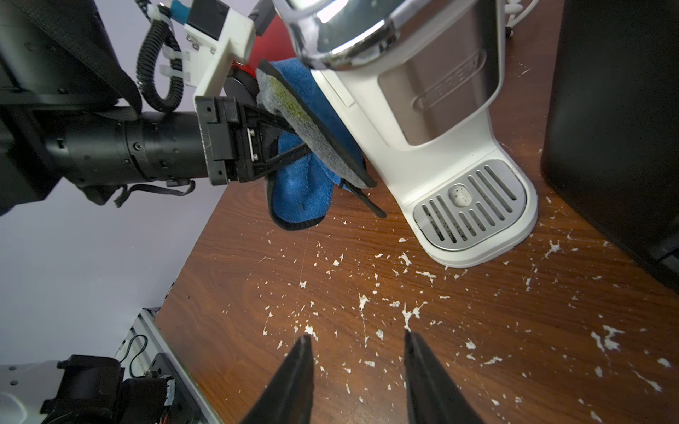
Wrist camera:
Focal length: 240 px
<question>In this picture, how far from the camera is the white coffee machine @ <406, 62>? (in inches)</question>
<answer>4.7 in</answer>
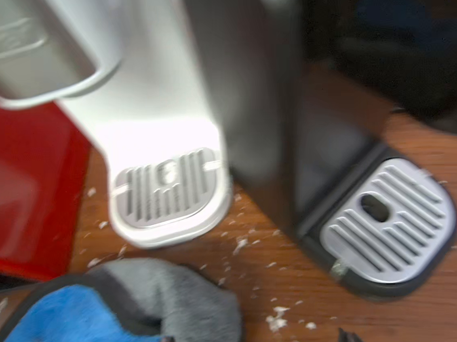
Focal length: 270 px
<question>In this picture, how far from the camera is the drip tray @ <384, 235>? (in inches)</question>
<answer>8.1 in</answer>
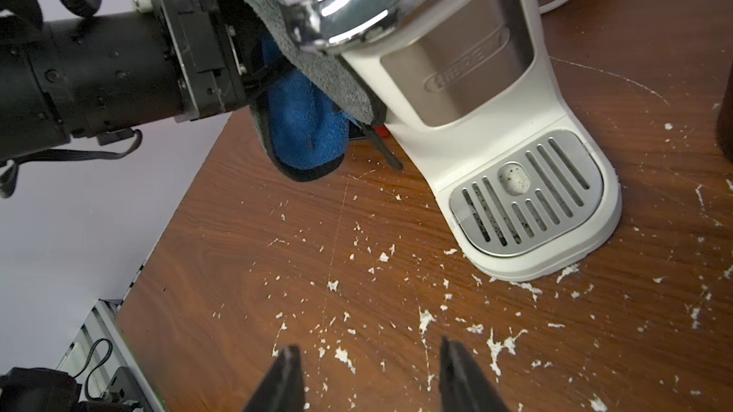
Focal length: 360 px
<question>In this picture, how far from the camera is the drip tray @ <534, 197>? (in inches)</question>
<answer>10.1 in</answer>
